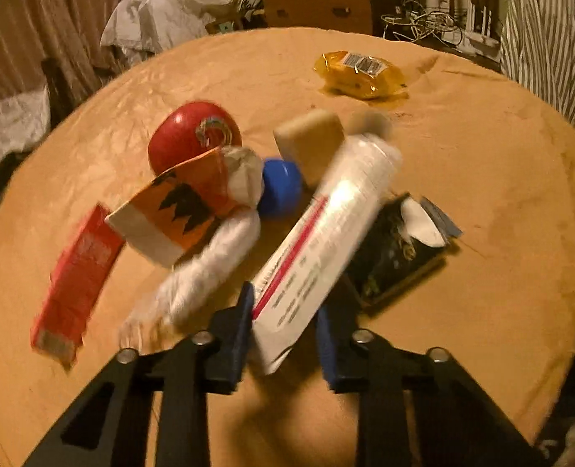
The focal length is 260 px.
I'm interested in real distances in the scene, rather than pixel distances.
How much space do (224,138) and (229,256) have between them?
0.094 meters

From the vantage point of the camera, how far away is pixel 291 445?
0.305 feet

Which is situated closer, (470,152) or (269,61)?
(470,152)

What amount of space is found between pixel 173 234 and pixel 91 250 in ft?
0.289

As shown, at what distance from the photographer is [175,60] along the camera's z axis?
0.604 m

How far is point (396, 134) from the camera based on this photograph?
202mm

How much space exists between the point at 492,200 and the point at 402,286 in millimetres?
107

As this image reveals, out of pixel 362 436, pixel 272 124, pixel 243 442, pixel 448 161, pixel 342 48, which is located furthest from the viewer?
pixel 342 48

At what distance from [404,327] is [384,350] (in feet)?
0.194

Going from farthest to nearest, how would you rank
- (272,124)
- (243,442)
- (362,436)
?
(272,124) > (243,442) > (362,436)

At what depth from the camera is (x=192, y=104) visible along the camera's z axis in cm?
16.5

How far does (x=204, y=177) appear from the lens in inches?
4.69

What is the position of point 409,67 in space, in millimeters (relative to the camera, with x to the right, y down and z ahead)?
(186, -249, 289)

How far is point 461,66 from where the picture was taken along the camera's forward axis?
0.894 feet

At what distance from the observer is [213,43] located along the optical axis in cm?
62.8

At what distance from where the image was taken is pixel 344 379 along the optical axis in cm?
6.3

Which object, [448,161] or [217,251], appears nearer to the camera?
[217,251]

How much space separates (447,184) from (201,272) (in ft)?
0.580

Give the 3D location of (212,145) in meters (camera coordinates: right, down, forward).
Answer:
(-0.052, -0.062, 0.165)

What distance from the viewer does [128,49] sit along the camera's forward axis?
1201 mm

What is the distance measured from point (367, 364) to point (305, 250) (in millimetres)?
50

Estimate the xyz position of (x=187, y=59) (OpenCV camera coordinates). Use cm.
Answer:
(-28.7, -50.0, 56.4)

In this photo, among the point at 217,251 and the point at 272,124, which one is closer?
the point at 217,251
